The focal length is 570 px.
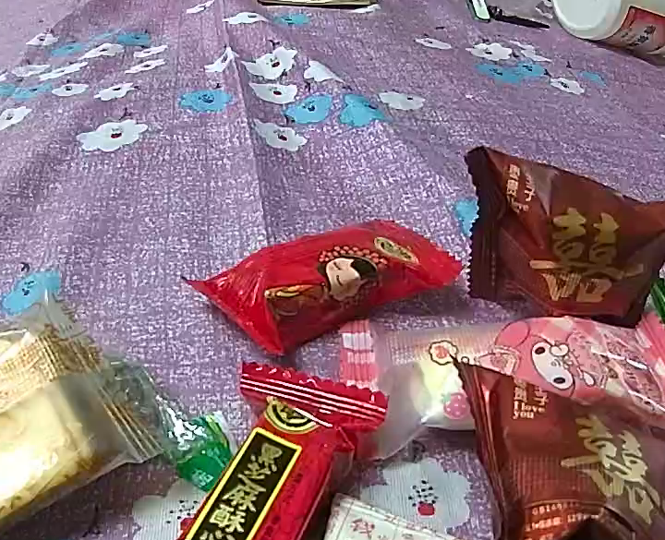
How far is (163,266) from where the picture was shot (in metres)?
0.162

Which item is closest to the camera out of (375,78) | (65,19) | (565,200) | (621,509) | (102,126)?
(621,509)

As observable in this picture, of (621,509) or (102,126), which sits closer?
(621,509)

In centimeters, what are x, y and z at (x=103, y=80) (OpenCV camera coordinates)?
(-10.8, -9.8, 25.4)

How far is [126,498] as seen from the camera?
0.109 metres

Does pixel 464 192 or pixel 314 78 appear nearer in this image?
pixel 464 192

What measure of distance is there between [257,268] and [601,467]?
0.092 metres

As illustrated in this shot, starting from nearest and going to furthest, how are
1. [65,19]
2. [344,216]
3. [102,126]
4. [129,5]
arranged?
1. [344,216]
2. [102,126]
3. [65,19]
4. [129,5]

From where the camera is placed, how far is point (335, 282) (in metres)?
0.141

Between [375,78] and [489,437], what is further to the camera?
[375,78]

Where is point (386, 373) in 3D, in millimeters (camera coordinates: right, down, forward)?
(13, 24, 133)

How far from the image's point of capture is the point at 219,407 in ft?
0.424

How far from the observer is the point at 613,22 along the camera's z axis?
1.174ft

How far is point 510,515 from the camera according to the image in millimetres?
89

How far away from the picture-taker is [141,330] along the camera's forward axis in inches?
5.66

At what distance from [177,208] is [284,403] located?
0.091 m

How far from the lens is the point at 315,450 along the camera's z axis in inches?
4.19

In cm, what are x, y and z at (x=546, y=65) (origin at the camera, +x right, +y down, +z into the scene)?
(13.5, -13.3, 32.5)

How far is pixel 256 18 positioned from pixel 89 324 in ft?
0.716

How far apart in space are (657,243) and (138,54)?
10.58 inches

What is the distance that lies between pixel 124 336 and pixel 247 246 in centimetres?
4.6

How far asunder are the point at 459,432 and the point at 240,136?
13.7 cm

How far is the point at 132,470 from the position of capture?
115 mm
